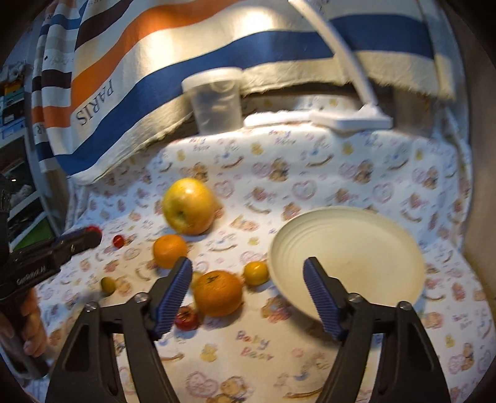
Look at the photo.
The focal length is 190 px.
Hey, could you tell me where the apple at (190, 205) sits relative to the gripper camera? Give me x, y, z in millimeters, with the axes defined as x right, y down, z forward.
[-84, -6, 266]

